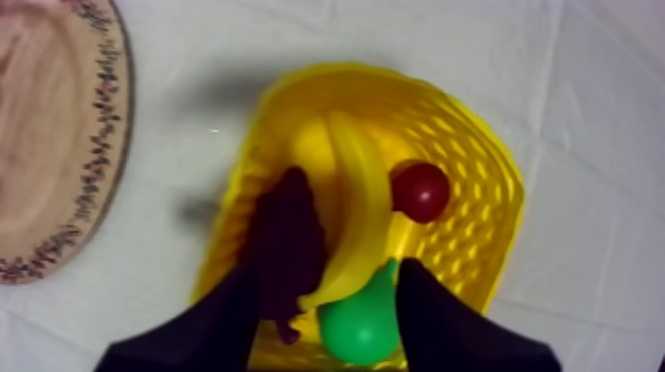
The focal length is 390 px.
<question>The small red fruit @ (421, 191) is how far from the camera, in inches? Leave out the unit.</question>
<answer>11.0</answer>
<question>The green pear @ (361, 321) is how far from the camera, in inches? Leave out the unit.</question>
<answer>10.3</answer>
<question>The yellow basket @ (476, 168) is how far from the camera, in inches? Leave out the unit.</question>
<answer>10.4</answer>
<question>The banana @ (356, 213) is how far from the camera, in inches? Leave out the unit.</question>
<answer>10.8</answer>
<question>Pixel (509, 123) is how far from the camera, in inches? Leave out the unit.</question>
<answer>13.1</answer>
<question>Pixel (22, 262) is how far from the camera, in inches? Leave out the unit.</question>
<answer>9.6</answer>
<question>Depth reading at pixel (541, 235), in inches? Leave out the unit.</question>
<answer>13.8</answer>
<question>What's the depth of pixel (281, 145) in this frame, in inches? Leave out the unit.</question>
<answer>11.0</answer>
